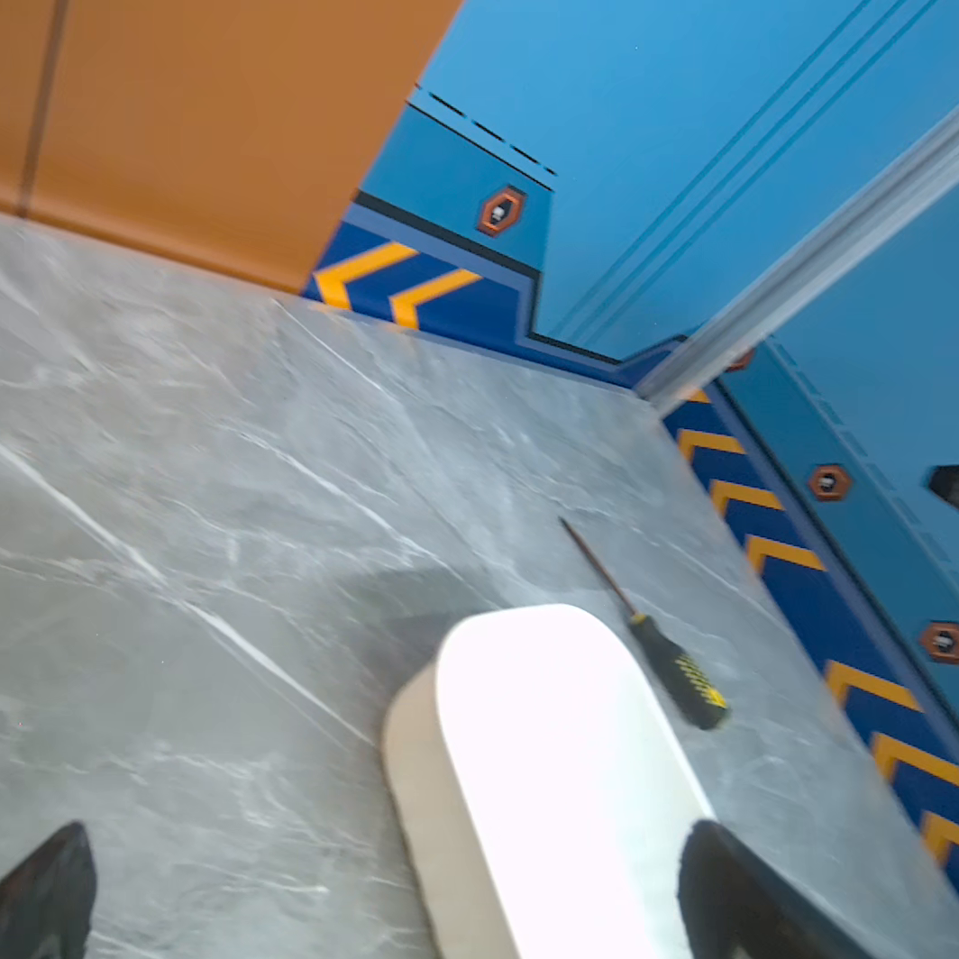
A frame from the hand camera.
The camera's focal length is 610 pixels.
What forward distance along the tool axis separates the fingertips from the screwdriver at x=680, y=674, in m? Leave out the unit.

0.308

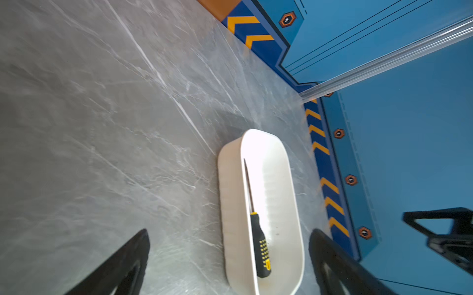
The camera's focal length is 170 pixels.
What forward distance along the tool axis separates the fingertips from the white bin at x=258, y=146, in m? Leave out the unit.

0.259

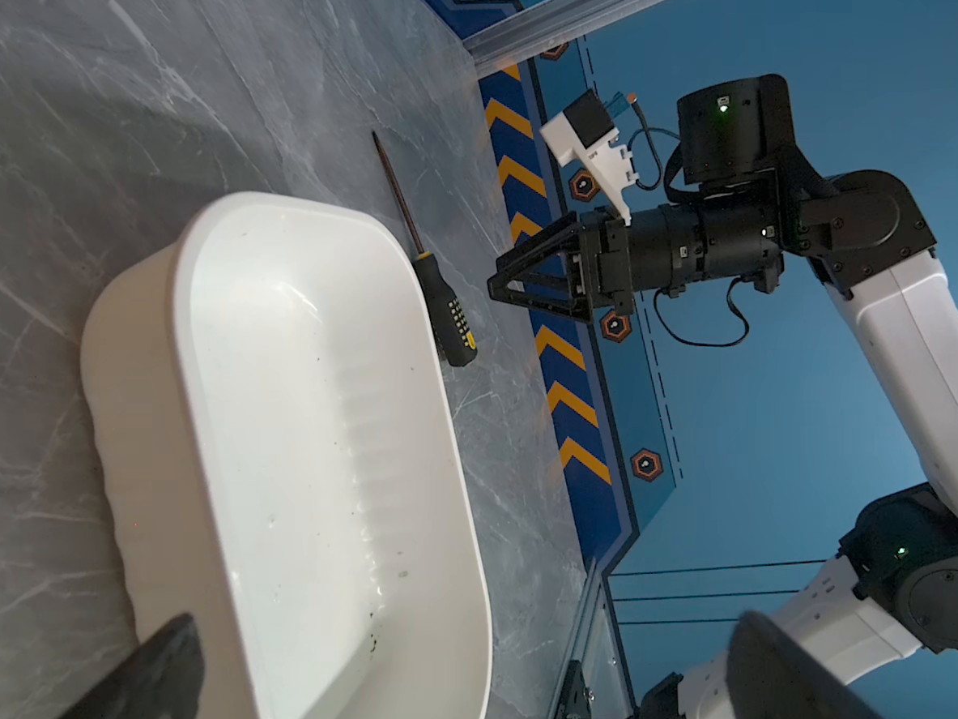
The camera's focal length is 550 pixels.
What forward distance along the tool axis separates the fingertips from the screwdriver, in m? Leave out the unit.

0.348

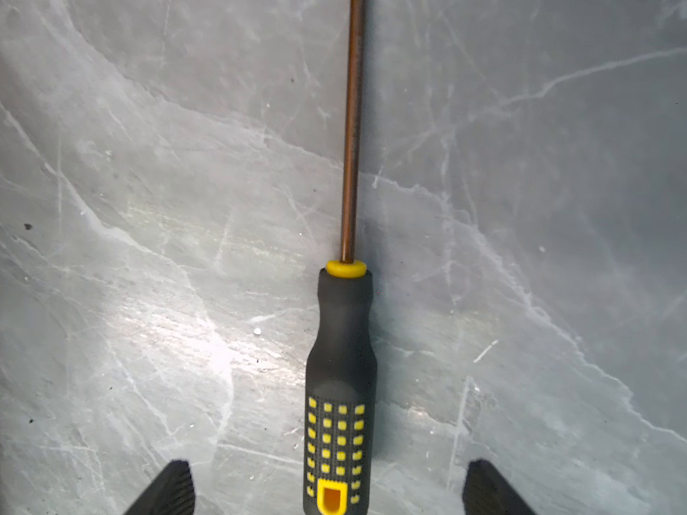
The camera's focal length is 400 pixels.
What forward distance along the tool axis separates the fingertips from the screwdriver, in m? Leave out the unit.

0.042

